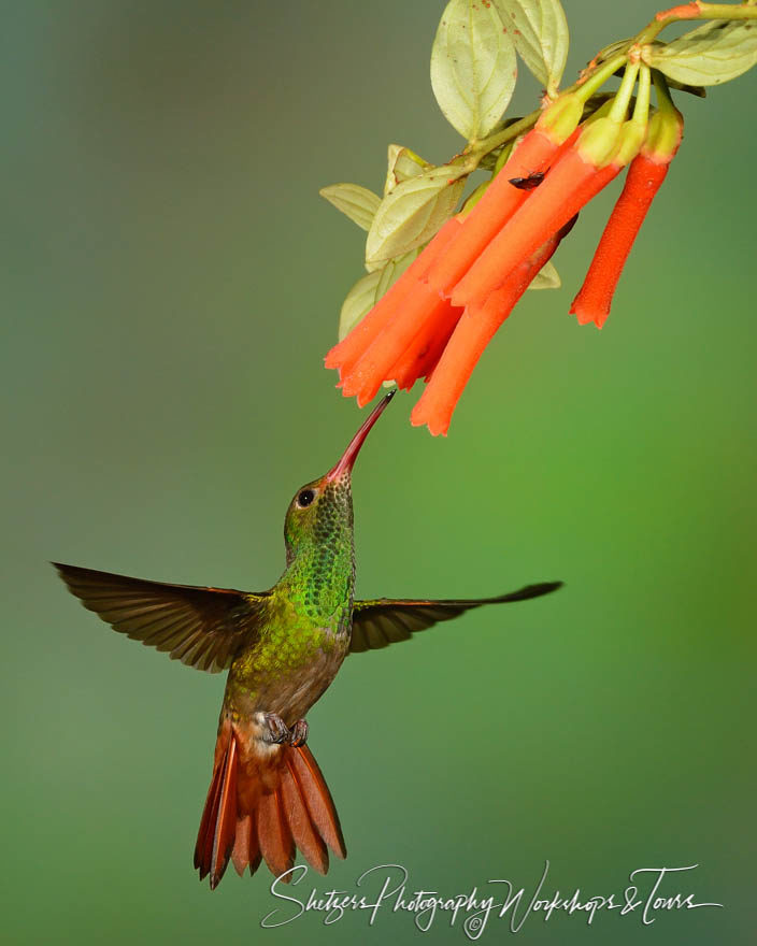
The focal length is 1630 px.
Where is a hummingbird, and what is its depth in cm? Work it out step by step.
Location: (272, 670)
Edges: (216, 885), (393, 390)
Size in pixels = √((393 − 216)² + (885 − 390)²) = 526 px
Physical size ≈ 11.8 cm
Distance from the camera = focal length × physical size / size in pixels = 1630 × 11.8 / 526 = 36.6 cm
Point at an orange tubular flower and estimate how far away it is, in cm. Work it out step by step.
Location: (628, 214)
Edges: (583, 324), (673, 106)
Size in pixels = √((673 − 583)² + (324 − 106)²) = 236 px
Physical size ≈ 3.8 cm
Distance from the camera = focal length × physical size / size in pixels = 1630 × 3.8 / 236 = 26.2 cm
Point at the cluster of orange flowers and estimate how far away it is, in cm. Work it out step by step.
Location: (513, 247)
Edges: (358, 402), (668, 92)
Size in pixels = √((668 − 358)² + (402 − 92)²) = 438 px
Physical size ≈ 7.0 cm
Distance from the camera = focal length × physical size / size in pixels = 1630 × 7.0 / 438 = 26.1 cm
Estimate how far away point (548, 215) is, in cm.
25.3
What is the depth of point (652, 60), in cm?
25.4
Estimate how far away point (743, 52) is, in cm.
25.0
